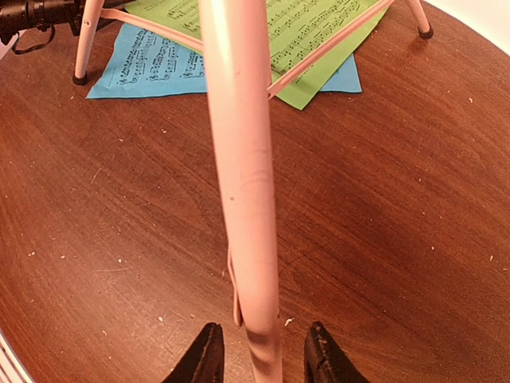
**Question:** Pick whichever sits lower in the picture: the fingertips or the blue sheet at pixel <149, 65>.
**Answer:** the fingertips

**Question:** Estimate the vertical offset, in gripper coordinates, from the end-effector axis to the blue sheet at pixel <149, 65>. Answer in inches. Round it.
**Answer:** 4 in up

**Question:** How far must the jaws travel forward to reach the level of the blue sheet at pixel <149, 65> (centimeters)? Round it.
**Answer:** about 24 cm

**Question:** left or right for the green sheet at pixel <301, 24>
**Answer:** right

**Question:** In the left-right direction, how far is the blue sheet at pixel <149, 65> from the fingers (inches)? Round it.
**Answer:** 5 in left

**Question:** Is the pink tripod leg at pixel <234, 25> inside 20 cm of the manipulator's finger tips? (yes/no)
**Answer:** yes

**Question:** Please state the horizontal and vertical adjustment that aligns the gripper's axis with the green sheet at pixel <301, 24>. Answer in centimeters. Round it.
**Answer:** 5 cm right; 15 cm up

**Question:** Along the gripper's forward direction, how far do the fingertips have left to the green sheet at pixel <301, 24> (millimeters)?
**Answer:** about 259 mm

